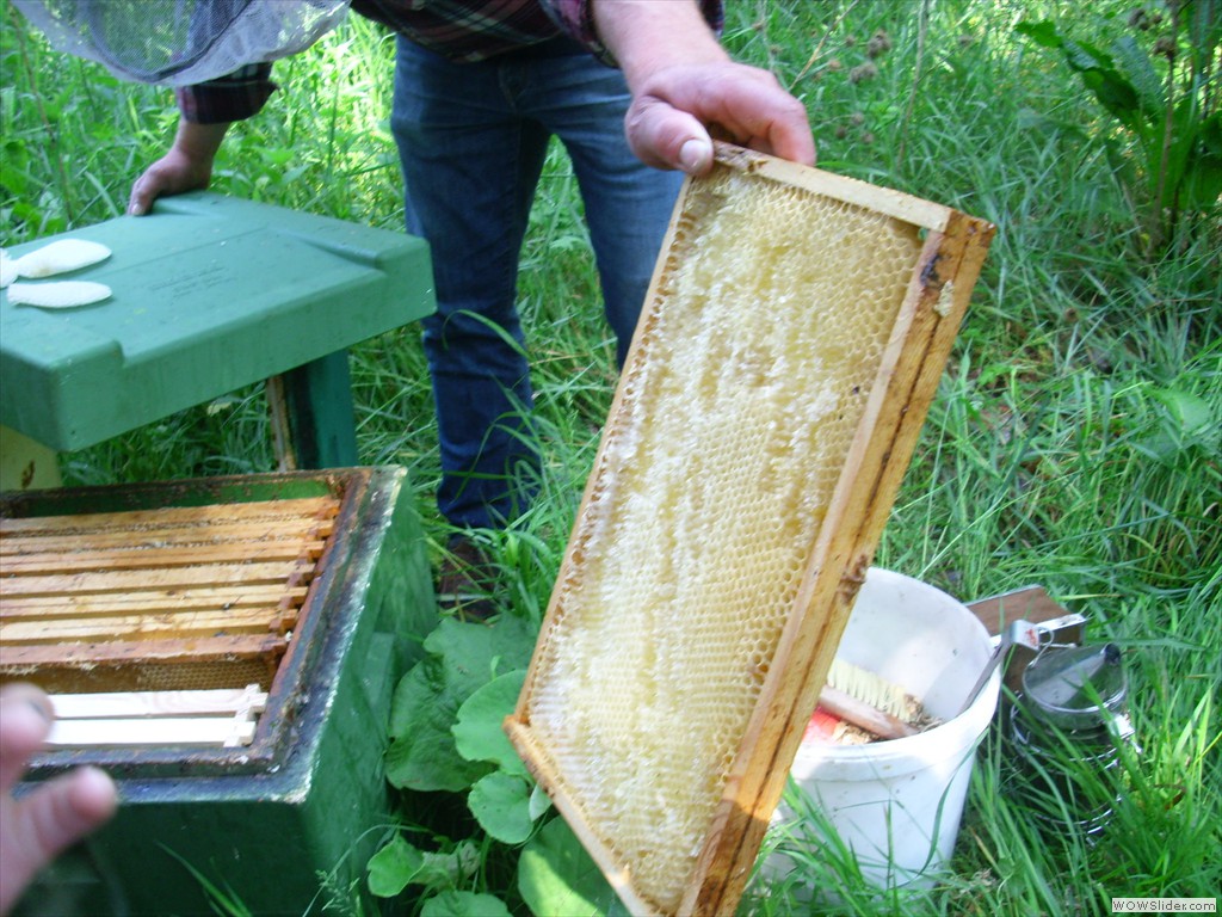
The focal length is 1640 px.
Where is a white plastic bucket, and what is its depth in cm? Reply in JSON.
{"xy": [919, 767], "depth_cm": 132.7}
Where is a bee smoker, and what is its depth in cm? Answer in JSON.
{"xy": [1071, 731], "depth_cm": 143.6}
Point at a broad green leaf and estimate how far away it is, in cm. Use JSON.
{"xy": [445, 699], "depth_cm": 142.1}
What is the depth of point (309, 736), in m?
1.23
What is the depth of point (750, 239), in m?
1.22
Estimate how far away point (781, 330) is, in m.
1.19
